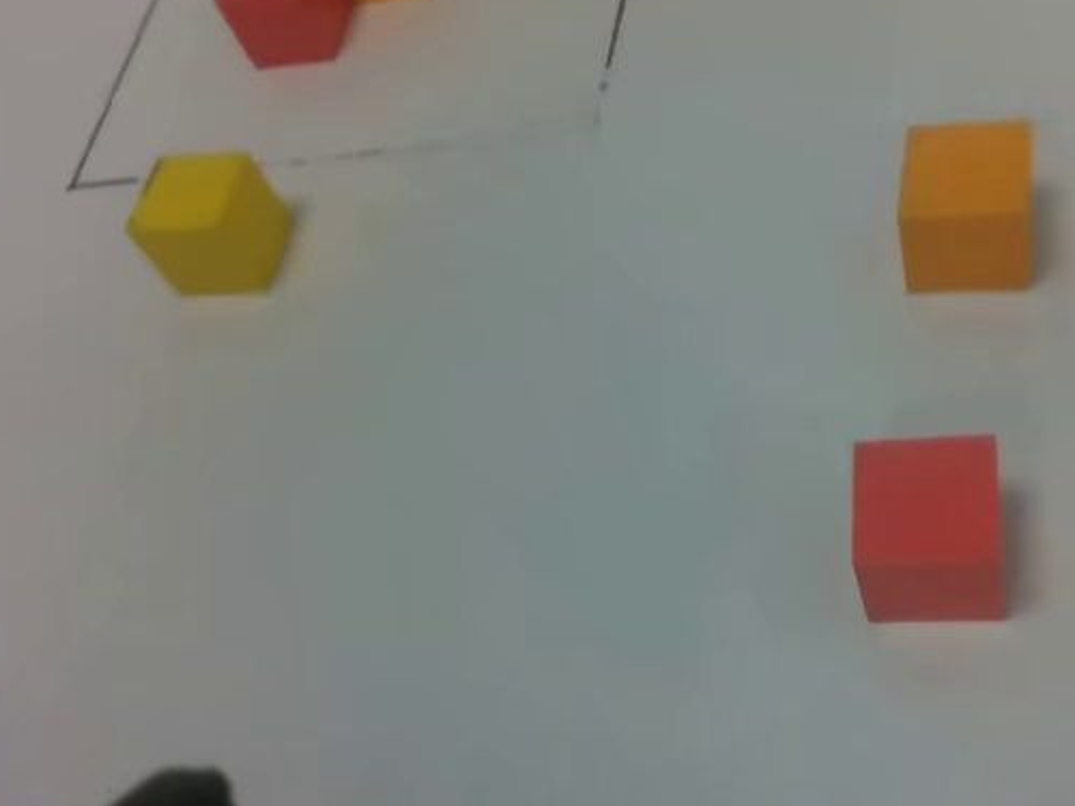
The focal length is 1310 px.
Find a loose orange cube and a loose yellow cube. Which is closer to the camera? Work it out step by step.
Loose orange cube: at (968, 207), depth ≈ 41.3 cm
Loose yellow cube: at (209, 224), depth ≈ 49.2 cm
Comparison: 41.3 < 49.2
Answer: loose orange cube
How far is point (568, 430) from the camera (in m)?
0.452
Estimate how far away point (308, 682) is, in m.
0.420
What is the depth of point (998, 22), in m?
0.512
